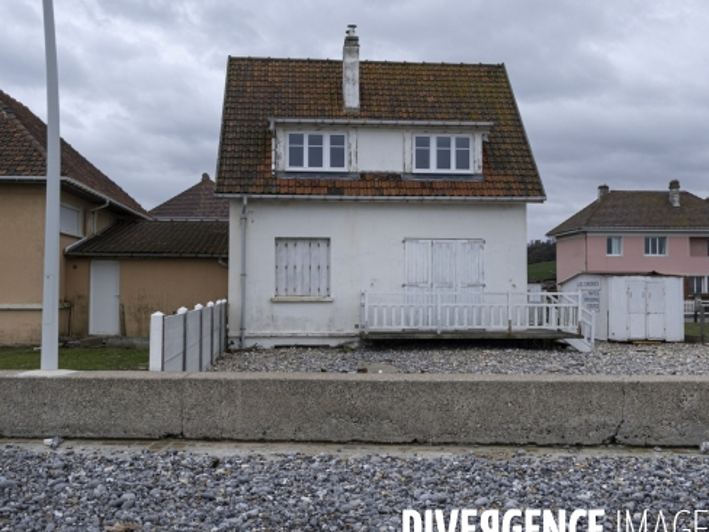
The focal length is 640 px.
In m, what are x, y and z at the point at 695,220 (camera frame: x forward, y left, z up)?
(40.21, -21.22, 2.86)

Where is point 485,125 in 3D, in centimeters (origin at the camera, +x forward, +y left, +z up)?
(1634, -335, 357)

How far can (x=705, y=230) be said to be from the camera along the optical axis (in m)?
39.3

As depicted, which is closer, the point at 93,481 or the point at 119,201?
the point at 93,481

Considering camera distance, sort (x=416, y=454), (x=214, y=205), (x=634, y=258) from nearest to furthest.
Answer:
1. (x=416, y=454)
2. (x=214, y=205)
3. (x=634, y=258)

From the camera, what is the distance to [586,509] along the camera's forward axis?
15.9ft

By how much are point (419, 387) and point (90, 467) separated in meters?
3.22

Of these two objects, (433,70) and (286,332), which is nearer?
(286,332)

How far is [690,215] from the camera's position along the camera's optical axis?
133 feet

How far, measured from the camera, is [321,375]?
22.1 ft

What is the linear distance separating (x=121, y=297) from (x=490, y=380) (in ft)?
43.0

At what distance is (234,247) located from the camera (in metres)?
15.7

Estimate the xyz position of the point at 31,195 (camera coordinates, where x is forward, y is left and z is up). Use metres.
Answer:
(15.38, 7.84, 1.71)

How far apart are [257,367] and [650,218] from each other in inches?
1347

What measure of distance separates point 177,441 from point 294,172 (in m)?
10.4

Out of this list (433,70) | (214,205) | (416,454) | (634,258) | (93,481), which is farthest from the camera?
(634,258)

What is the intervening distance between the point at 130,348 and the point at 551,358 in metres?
10.1

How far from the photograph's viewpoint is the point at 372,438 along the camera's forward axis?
21.7ft

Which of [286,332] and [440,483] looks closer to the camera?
[440,483]

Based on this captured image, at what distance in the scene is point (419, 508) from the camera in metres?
4.86

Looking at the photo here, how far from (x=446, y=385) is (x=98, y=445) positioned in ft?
11.8

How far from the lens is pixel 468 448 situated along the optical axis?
21.4 feet

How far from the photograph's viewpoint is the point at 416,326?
611 inches
